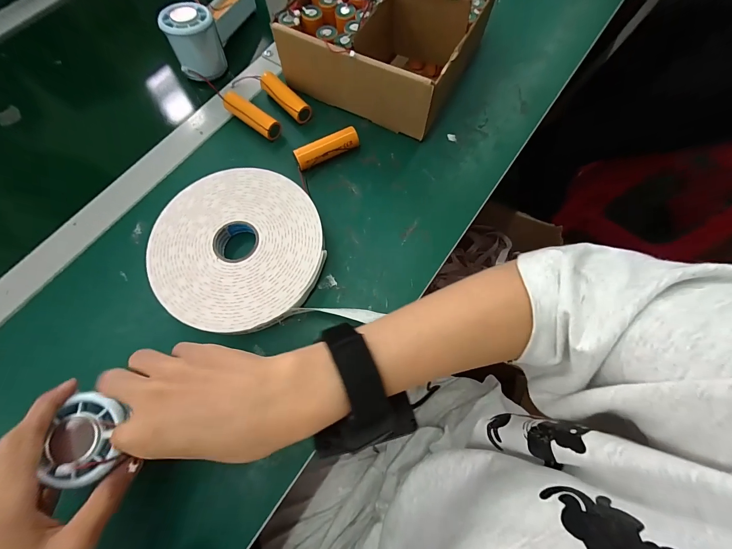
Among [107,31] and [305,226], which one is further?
[107,31]

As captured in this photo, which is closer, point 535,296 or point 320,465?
point 535,296

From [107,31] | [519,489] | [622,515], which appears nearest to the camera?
[622,515]

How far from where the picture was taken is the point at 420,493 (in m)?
0.296

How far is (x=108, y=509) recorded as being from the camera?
19.9 centimetres

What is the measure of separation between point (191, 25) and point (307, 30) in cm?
13.1

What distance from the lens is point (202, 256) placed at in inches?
11.70

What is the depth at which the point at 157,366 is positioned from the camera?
0.633ft

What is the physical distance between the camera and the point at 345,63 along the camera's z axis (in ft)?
1.040

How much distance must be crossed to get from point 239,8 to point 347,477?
0.616 meters

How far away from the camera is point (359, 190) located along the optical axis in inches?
13.59

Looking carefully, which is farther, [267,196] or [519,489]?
[267,196]

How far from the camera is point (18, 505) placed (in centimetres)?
17.6

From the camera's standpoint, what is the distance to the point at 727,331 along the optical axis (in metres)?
0.131

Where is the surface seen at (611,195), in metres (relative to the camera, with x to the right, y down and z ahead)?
(0.691, -0.223, 0.896)

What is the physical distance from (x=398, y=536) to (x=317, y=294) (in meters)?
0.242

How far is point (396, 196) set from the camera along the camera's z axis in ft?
1.124

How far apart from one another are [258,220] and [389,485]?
1.045 ft

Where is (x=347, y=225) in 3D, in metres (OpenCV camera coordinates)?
(-0.019, -0.051, 0.331)

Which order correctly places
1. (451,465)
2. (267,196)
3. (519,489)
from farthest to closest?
(267,196) → (451,465) → (519,489)

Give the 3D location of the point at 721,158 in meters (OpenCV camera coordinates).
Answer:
(0.783, -0.255, 0.701)

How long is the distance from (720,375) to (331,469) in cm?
37.7

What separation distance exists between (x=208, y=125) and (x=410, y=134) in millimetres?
235
